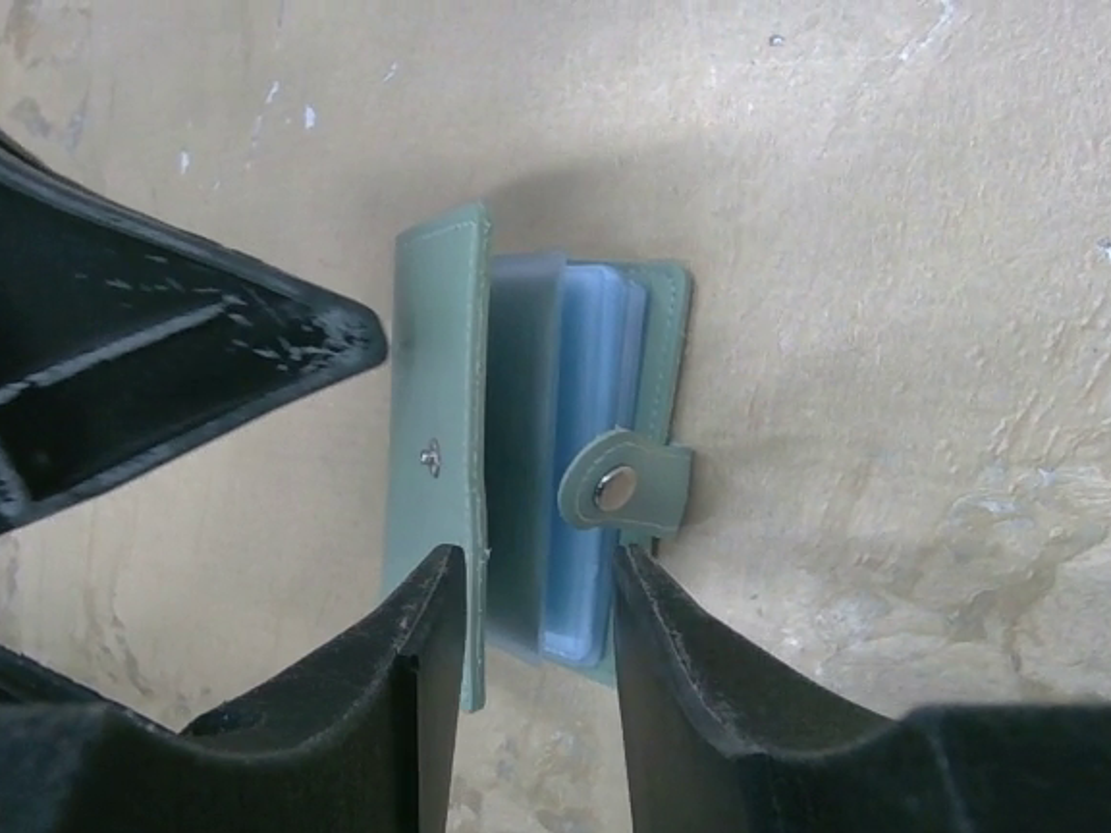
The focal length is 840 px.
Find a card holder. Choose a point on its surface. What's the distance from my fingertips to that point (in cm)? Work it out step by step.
Where the fingertips would meet: at (537, 562), depth ≈ 15.0 cm
Card holder: at (539, 471), depth ≈ 18.9 cm
Ahead = object depth - fingertip depth = 18.9 - 15.0 = 3.9 cm
Right of the fingertips ≈ 0.0 cm
Down from the fingertips ≈ -1.6 cm
Total distance = √(ahead² + right² + down²) = √(3.9² + 0.0² + (-1.6)²) = 4.2 cm
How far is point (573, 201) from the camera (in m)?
0.208
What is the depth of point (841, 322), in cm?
17.3
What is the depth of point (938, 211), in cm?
16.1
